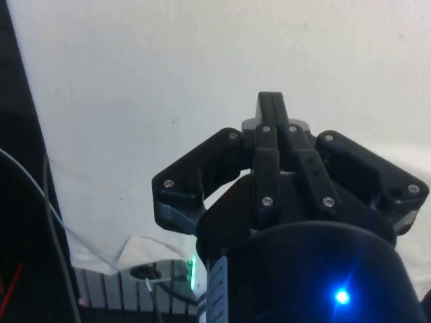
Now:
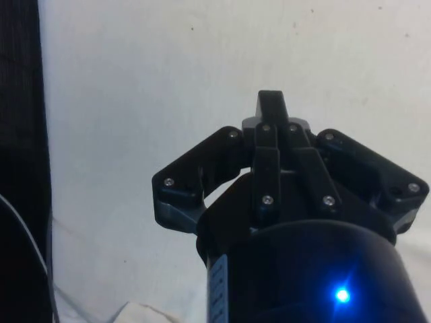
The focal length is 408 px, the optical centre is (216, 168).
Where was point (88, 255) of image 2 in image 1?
[87, 196]
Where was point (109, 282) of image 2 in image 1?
[110, 219]
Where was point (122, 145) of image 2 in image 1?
[95, 91]
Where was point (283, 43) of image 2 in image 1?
out of view
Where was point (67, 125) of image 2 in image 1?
[43, 78]
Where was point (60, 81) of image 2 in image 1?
[29, 38]
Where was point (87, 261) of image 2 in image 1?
[88, 201]
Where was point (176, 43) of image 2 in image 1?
out of view
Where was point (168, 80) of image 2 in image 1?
[123, 25]
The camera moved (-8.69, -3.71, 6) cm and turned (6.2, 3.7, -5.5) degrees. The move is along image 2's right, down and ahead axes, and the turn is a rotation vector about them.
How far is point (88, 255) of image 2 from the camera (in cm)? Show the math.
In image 1: (87, 196)
Lens distortion: small
With the camera's turn undone = (87, 196) rotated by (-6.2, -3.7, 5.5) degrees = (51, 228)
Disparity in x = 51 − 88 = -37 px
Pixels from centre = 51 − 216 = -165 px
Depth = (focal length × move right − pixels from centre × move ahead) ÷ disparity = (408 × (-8.69) − (-165) × 6) ÷ (-37) = (-3545.52 − (-990)) ÷ (-37) = -2555.52 ÷ (-37) = 69.1 cm
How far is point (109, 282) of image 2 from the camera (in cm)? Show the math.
In image 1: (110, 219)
Lens distortion: small
With the camera's turn undone = (110, 219) rotated by (-6.2, -3.7, 5.5) degrees = (72, 254)
Disparity in x = 72 − 109 = -37 px
Pixels from centre = 72 − 216 = -144 px
Depth = (focal length × move right − pixels from centre × move ahead) ÷ disparity = (408 × (-8.69) − (-144) × 6) ÷ (-37) = (-3545.52 − (-864)) ÷ (-37) = -2681.52 ÷ (-37) = 72.5 cm
